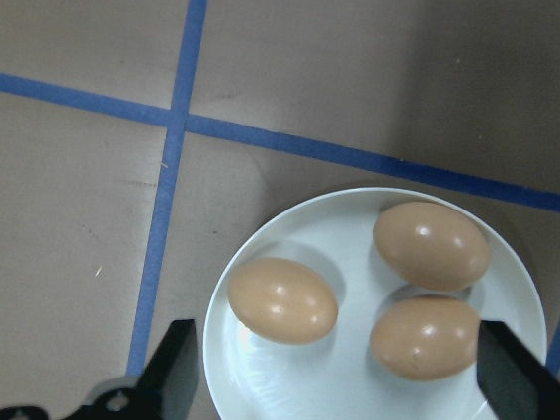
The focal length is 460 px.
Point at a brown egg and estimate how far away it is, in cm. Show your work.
Location: (280, 298)
Opposite edges: (229, 300), (336, 300)
Span in pixels = 336 − 229 = 107 px
Actual span ≈ 5.5 cm
Distance from the camera = focal length × actual span ÷ span in pixels = 460 × 5.5 ÷ 107 = 23.6 cm
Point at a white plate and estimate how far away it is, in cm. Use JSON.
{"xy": [329, 378], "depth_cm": 26.5}
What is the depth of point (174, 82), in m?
0.246
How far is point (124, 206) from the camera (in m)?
0.259
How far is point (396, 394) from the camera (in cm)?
26.5
